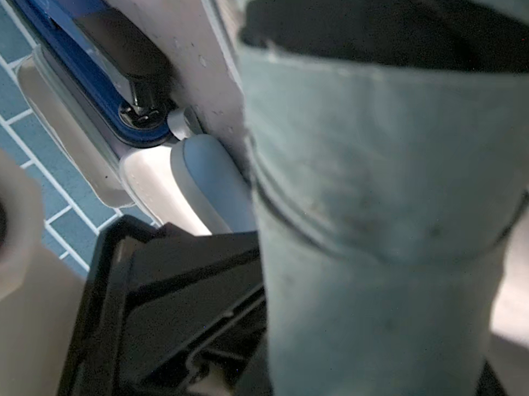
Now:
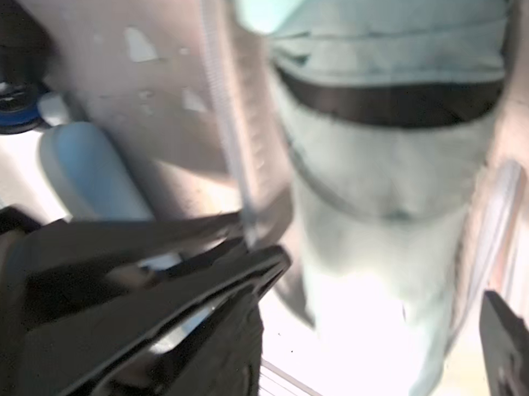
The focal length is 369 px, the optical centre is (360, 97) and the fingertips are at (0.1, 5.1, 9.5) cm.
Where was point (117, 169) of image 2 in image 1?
[233, 174]
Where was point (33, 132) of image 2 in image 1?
[164, 146]
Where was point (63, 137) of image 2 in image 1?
[188, 149]
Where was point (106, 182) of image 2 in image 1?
[222, 190]
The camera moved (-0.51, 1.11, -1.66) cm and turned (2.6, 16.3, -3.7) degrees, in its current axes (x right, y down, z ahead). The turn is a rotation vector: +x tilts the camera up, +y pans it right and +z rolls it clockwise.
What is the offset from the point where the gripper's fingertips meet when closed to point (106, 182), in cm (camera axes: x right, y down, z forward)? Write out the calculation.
Match in image 1: (222, 190)
Lens distortion: small
Without the rotation = (222, 190) rotated by (-2.6, -16.3, 3.7) degrees = (73, 211)
Disparity in x = 73 - 106 = -33 px
Pixels from centre = 73 - 360 = -287 px
Depth = (focal length · move right - pixels from centre · move ahead) / disparity = (369 · (-0.51) - (-287) · (-1.66)) / (-33) = (-188.19 - 476.42) / (-33) = -664.61 / (-33) = 20.1 cm
Right of the camera ≈ -13.9 cm
Down from the camera ≈ 4.3 cm
From the fingertips = (right, down, depth) - fingertips = (-13.9, 4.3, 20.1) - (0.1, 5.1, 9.5) = (-14.0, -0.8, 10.6) cm
Between the fingers? no
